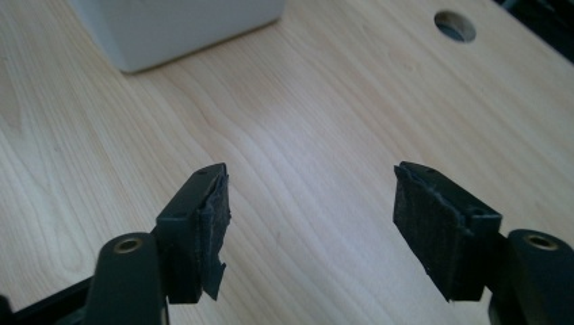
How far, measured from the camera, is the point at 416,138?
0.802 feet

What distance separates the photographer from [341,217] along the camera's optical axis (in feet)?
0.67

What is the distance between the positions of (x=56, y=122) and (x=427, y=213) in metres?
0.23

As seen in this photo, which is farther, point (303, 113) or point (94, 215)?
point (303, 113)

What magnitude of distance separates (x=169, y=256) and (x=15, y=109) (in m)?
0.21

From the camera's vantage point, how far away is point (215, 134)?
215mm

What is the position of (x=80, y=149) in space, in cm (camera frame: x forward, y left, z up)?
(19.3, 13.6, 0.9)

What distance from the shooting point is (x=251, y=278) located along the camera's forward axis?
0.18m

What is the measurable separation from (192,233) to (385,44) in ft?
0.93

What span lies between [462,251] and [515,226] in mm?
211

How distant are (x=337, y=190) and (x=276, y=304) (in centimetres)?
8.6

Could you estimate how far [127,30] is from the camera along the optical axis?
0.19 meters

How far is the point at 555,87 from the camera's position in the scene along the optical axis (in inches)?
11.99

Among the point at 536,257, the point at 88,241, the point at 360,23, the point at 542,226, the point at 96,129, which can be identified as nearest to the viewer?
the point at 536,257

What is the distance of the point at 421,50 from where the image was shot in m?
0.29

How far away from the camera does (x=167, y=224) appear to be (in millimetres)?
68

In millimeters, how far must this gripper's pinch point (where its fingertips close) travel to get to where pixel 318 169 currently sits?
106

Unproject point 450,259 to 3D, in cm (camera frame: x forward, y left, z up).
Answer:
(7.1, -4.0, -2.3)

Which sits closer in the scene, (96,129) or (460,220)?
(460,220)

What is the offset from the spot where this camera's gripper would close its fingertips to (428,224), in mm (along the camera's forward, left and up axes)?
(-32, -30, -8)

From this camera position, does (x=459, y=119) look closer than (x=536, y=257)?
No

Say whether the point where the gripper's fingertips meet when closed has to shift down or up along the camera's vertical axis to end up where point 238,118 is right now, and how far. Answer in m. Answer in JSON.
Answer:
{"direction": "up", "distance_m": 0.042}

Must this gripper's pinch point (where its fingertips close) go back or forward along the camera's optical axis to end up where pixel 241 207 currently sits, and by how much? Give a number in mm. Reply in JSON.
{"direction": "forward", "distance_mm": 83}

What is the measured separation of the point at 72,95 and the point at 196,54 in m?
0.10

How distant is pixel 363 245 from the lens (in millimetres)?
199

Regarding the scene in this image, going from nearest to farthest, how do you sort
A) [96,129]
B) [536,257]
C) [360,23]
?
[536,257], [96,129], [360,23]

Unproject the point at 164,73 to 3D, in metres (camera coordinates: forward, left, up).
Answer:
(0.230, 0.095, 0.070)
